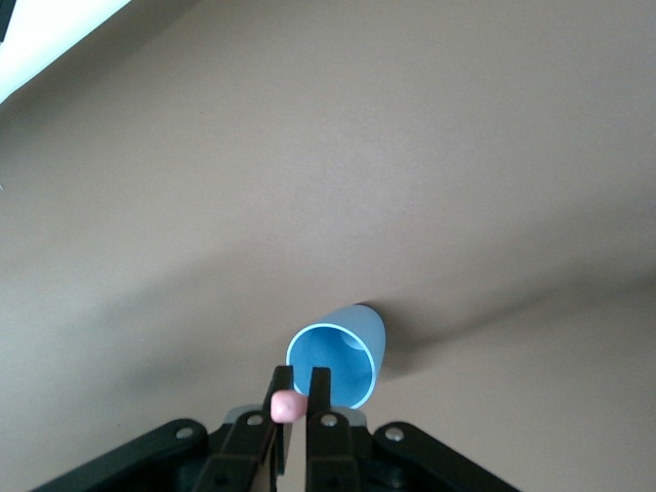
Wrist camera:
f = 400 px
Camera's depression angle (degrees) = 69
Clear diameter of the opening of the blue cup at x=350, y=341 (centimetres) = 7.2
